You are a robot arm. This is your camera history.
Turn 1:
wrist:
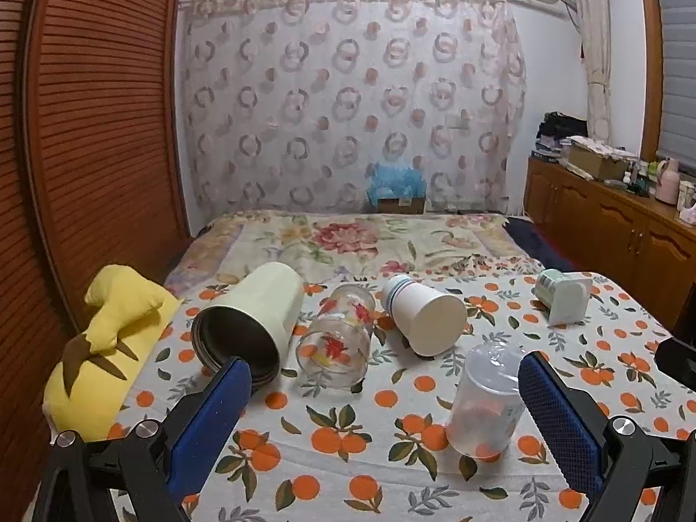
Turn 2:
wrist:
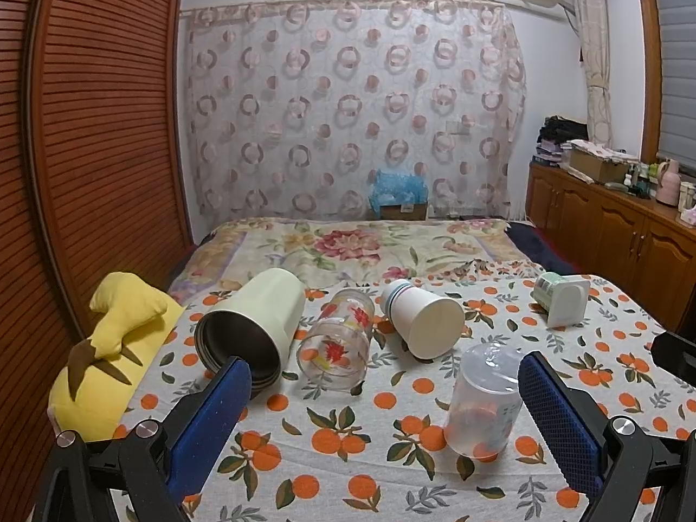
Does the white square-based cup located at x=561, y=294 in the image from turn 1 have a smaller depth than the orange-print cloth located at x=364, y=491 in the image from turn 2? Nope
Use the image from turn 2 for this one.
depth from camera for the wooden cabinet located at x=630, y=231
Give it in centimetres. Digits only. 130.0
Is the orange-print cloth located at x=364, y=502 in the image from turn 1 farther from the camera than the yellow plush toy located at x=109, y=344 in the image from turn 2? Nope
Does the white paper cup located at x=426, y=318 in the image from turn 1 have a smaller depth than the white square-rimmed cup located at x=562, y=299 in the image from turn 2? Yep
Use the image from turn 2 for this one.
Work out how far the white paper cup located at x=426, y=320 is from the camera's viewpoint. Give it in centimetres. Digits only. 32.5
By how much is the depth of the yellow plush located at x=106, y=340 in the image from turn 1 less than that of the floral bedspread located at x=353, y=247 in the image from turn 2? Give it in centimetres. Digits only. 91.7
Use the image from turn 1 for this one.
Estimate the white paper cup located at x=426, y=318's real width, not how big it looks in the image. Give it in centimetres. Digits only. 6.1
